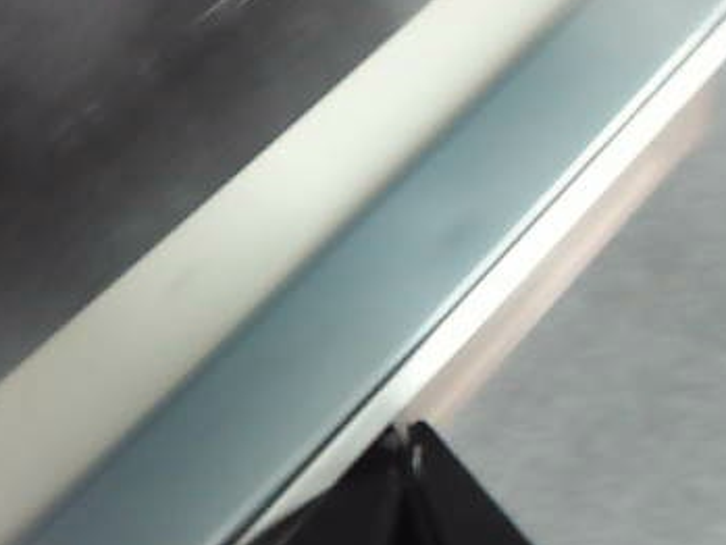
Of point (402,302) and point (568,15), the one with the larger depth is point (568,15).
Point (400,71) sits deeper in the scene than point (100,539), by 0.03 meters.
In the real scene, point (568,15) and point (30,521) are separated by 0.10 meters, point to point.
Point (446,277) sits 0.12 meters from the camera.
Point (408,138) has a depth from the camera of 0.14 meters.
Along the camera's viewing axis, point (30,521) is 0.12 meters out.
